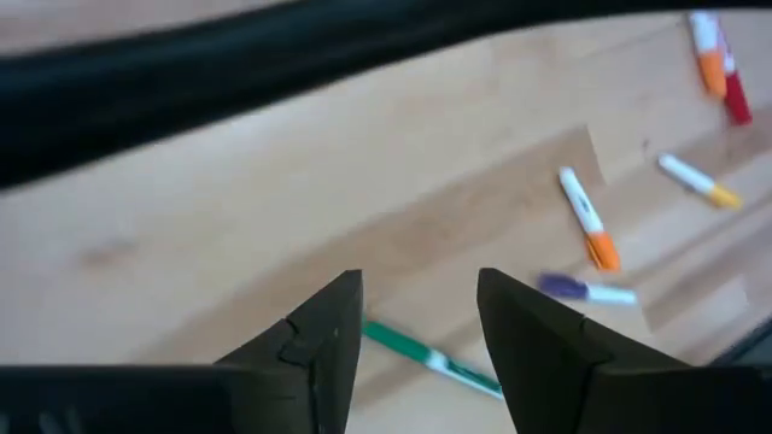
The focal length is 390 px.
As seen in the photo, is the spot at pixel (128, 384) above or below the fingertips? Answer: The spot at pixel (128, 384) appears below the fingertips in the photo.
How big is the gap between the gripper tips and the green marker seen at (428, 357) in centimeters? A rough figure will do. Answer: 15cm from the fingertips.
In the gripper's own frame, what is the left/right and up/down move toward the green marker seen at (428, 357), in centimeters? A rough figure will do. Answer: Go 1cm to the right and 11cm down.
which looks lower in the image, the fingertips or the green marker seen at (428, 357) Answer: In the image, the green marker seen at (428, 357) appears lower than the fingertips.
